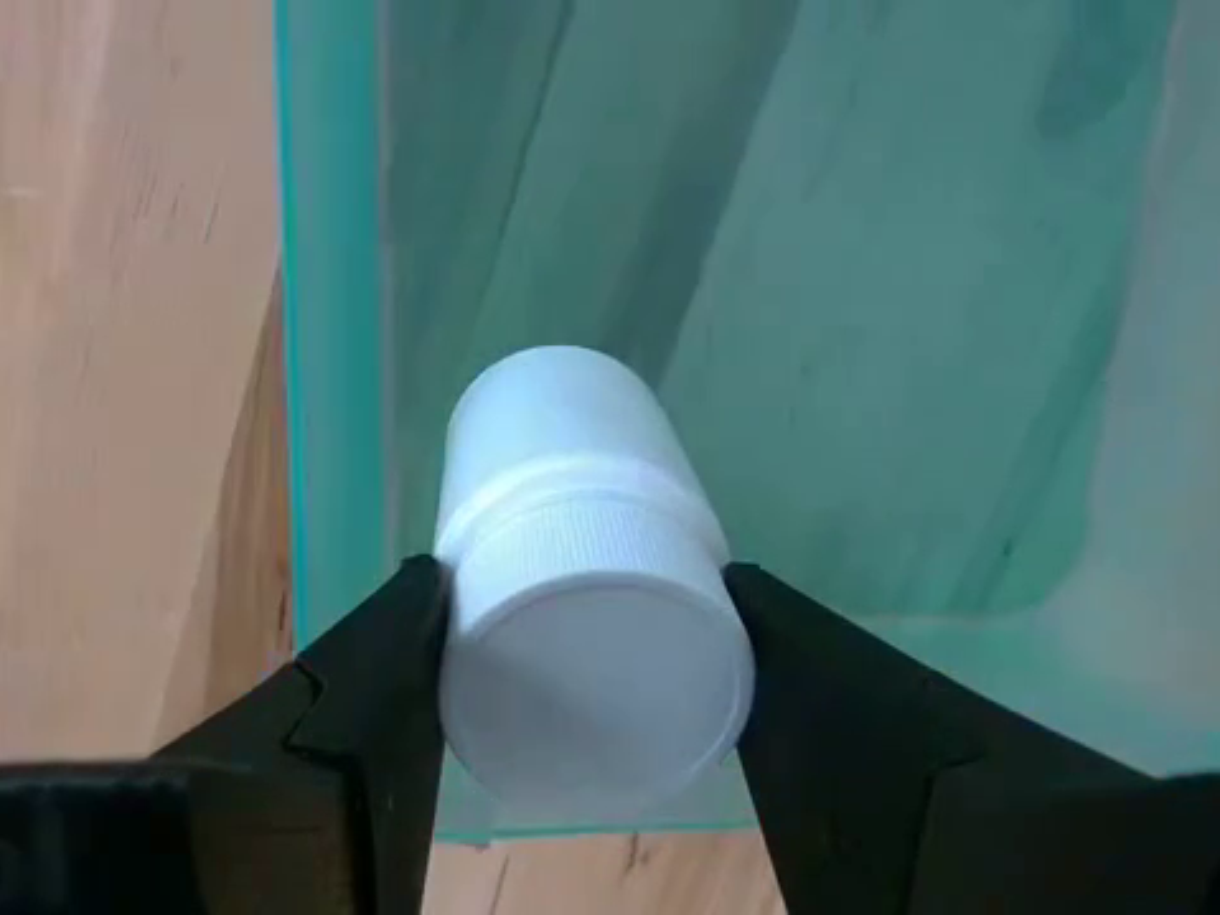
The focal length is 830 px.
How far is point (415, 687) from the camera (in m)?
0.078
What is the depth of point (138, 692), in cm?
19.9
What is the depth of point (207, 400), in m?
0.185
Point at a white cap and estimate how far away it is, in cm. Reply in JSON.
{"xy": [598, 657], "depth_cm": 8.8}
